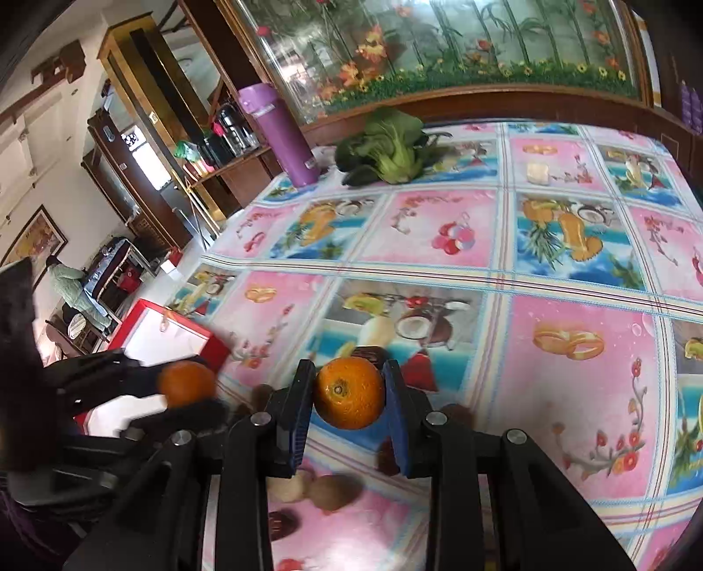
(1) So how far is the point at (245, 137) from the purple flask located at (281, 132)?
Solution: 1.437 m
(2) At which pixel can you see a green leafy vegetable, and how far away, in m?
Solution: (391, 149), 0.301 m
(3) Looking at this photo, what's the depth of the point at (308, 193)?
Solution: 0.433 m
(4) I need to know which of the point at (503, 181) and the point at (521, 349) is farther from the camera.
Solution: the point at (503, 181)
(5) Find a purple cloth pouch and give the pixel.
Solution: no purple cloth pouch visible
